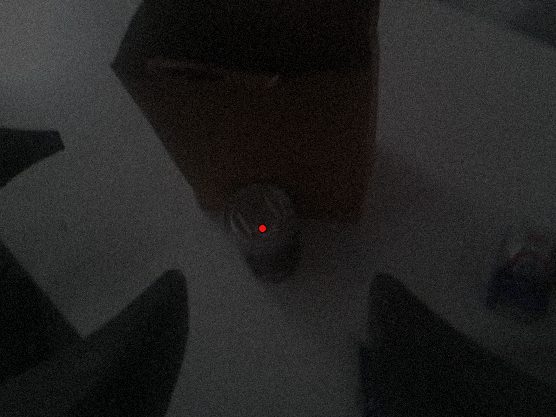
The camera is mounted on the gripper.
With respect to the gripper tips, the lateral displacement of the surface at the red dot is 1.0 cm left.
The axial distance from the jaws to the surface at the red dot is 27.1 cm.
